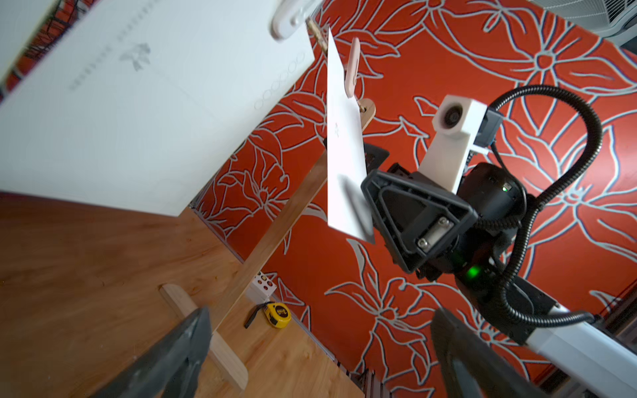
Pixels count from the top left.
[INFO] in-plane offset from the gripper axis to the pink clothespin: 2.4 cm right, 7.9 cm up
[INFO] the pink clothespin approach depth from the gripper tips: 16.3 cm
